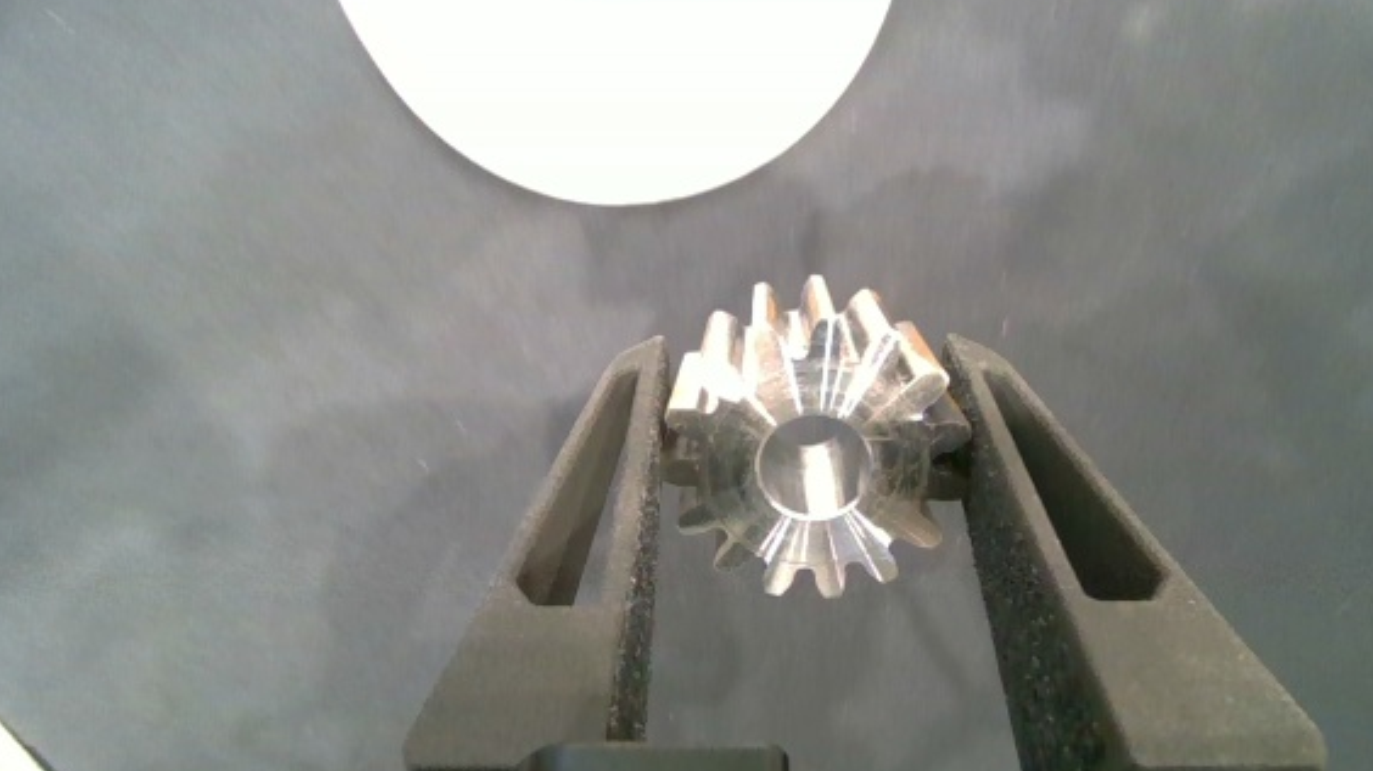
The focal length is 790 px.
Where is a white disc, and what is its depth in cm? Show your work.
Pixel: (629, 96)
Edge pixels: (390, 82), (848, 82)
Apparent span = 848 - 390 = 458 px
Physical span ≈ 11.2 cm
Distance = focal length × physical span / apparent span = 790 × 11.2 / 458 = 19.3 cm
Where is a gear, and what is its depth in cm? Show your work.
Pixel: (811, 414)
Edge pixels: (773, 591), (849, 299)
Apparent span = √((849 - 773)² + (591 - 299)²) = 302 px
Physical span ≈ 4.4 cm
Distance = focal length × physical span / apparent span = 790 × 4.4 / 302 = 11.5 cm
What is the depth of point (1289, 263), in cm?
20.3
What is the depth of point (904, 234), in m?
0.204
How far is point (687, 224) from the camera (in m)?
0.205
